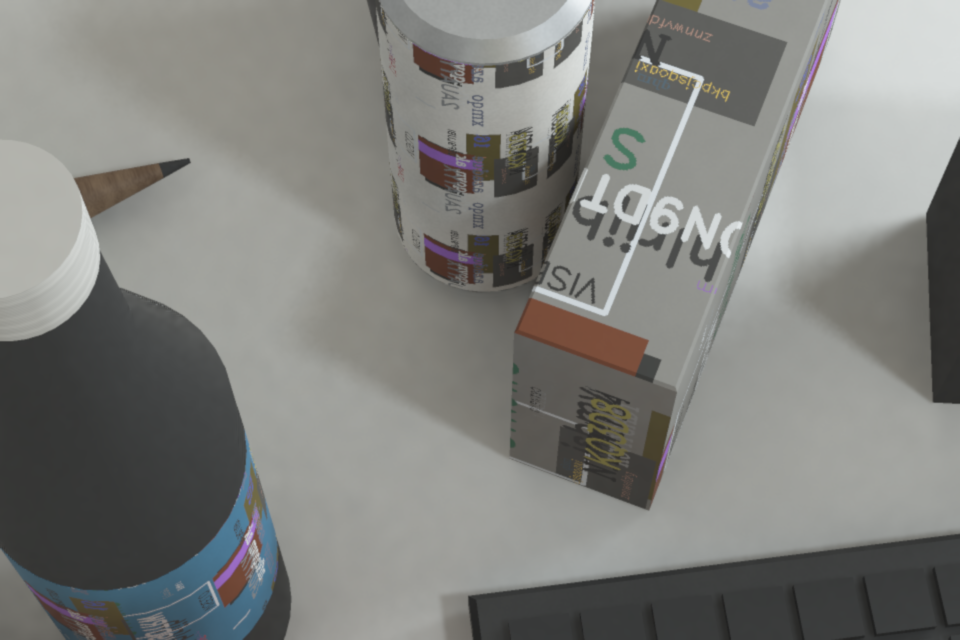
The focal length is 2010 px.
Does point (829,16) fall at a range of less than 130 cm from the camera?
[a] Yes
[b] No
[a]
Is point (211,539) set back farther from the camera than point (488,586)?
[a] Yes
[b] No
[b]
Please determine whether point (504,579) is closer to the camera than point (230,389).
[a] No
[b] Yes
[a]
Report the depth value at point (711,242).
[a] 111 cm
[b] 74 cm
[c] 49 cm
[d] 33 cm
[c]
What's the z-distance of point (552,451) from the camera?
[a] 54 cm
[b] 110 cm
[a]
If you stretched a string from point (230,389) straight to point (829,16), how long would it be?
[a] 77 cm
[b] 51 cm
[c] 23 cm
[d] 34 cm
[c]
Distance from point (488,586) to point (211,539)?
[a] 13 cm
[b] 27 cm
[a]
